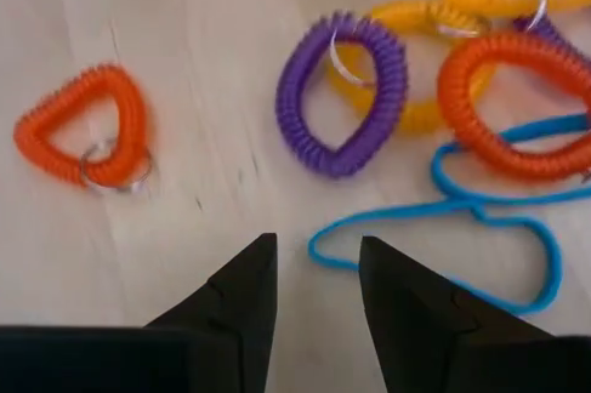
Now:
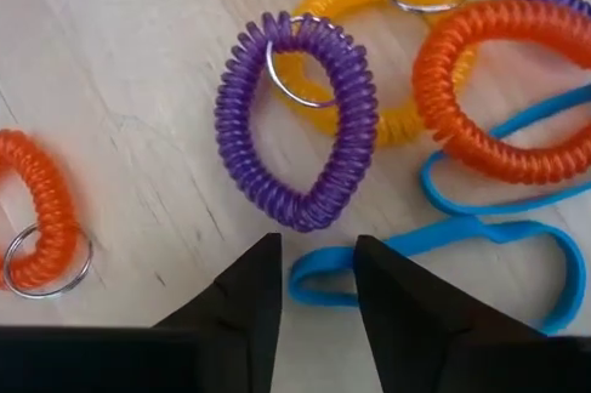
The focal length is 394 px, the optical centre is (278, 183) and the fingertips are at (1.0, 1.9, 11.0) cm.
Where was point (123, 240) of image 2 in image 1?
[177, 168]
